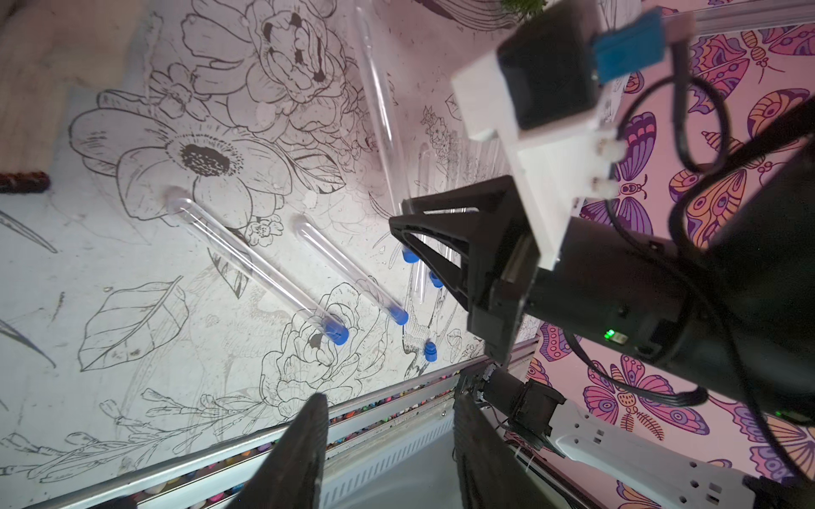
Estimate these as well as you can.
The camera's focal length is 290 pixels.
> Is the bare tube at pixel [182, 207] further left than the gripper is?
Yes.
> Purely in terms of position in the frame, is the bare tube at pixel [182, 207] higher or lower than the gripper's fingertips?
Higher.
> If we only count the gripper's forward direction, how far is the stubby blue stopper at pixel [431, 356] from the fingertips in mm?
208
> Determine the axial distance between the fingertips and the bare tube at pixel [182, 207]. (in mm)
85
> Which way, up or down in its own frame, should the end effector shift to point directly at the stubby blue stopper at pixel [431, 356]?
down
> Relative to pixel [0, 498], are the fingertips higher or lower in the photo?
Higher.
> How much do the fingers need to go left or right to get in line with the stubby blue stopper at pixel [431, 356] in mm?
48 to the right
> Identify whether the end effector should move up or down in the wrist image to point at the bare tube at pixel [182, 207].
up
